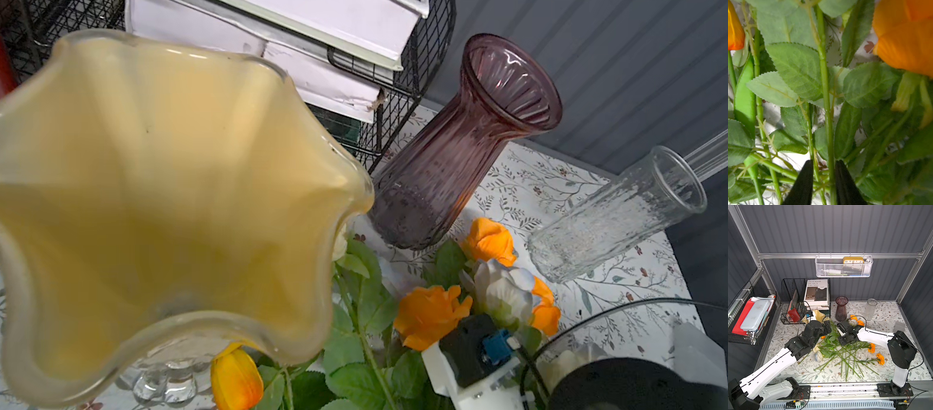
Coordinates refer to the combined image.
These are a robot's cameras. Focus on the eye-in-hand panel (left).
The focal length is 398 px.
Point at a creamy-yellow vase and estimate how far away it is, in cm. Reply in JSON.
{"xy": [127, 216], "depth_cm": 20.6}
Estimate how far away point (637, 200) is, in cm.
43.1
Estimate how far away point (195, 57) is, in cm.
17.8
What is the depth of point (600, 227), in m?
0.470
